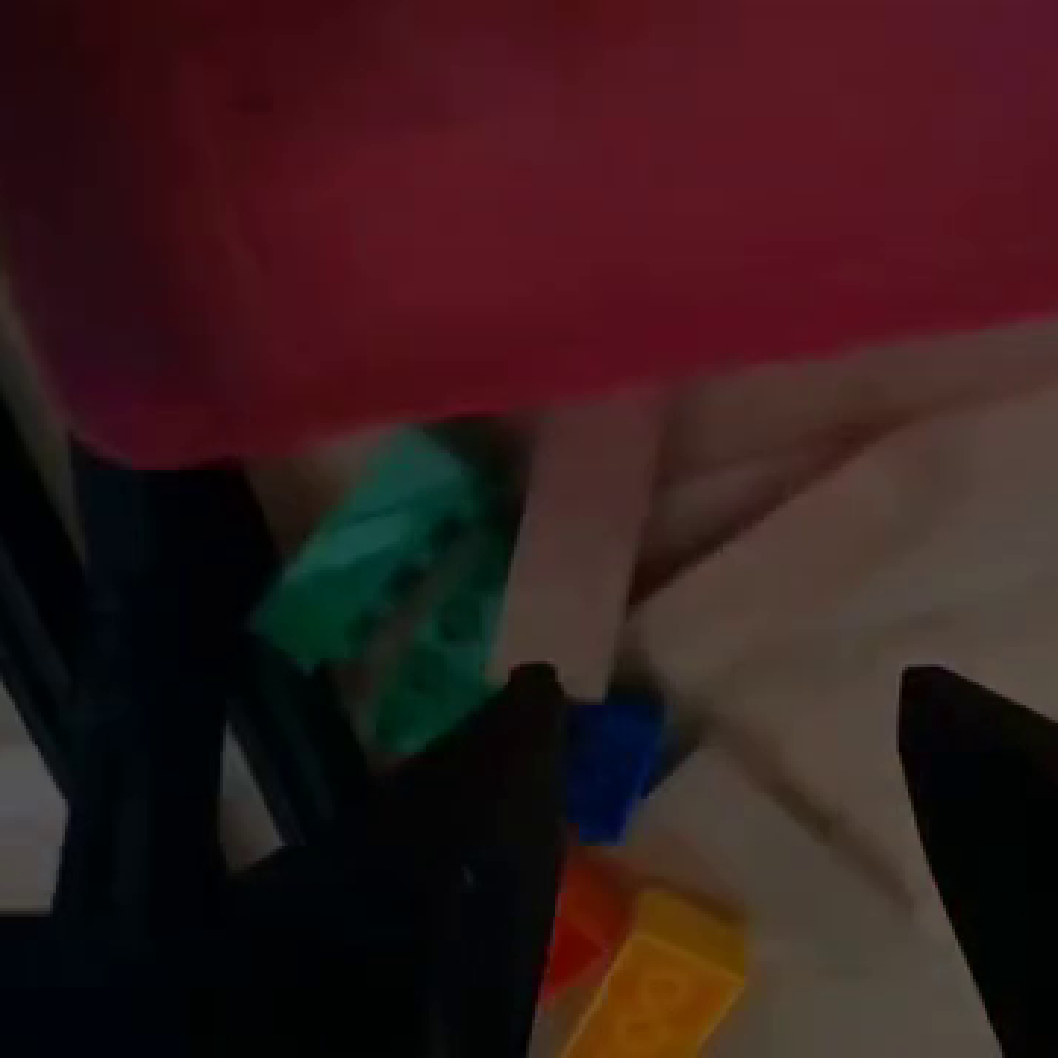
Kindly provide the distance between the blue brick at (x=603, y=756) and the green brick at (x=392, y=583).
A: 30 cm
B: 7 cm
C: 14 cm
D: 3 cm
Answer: B
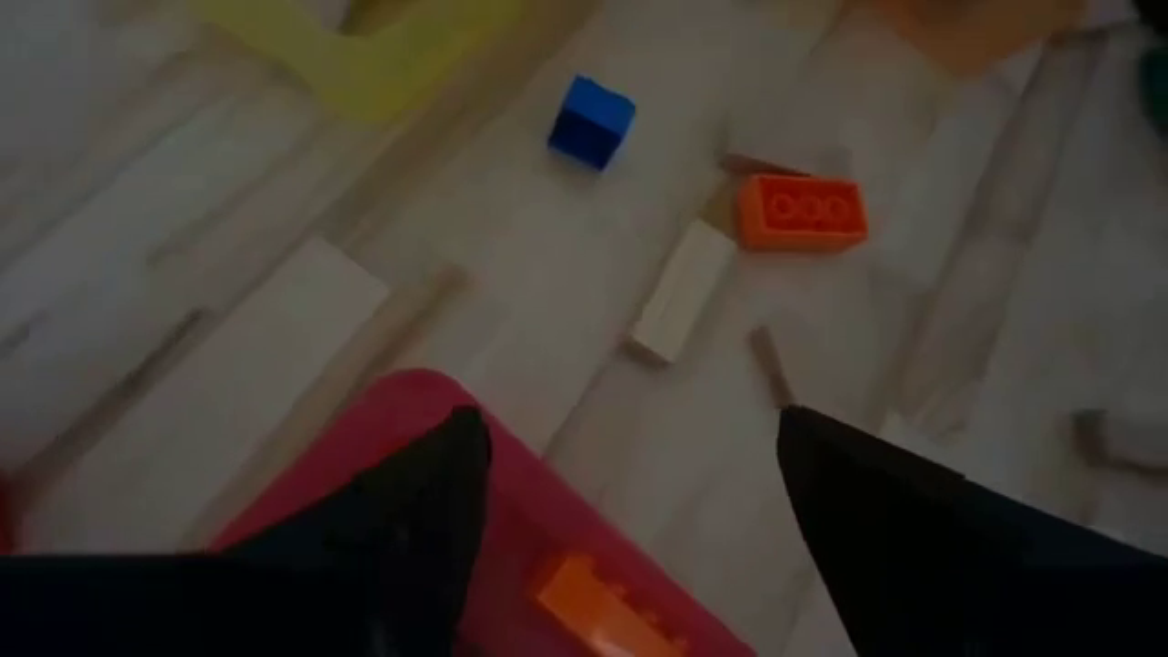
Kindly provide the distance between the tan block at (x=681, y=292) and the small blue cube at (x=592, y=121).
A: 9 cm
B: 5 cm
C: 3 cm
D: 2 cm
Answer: A
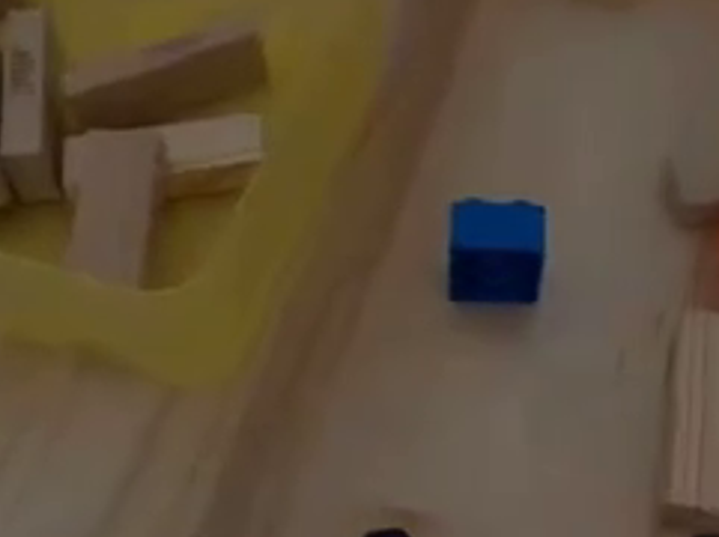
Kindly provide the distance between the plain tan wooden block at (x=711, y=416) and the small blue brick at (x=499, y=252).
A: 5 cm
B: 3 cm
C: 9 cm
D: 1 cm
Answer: C
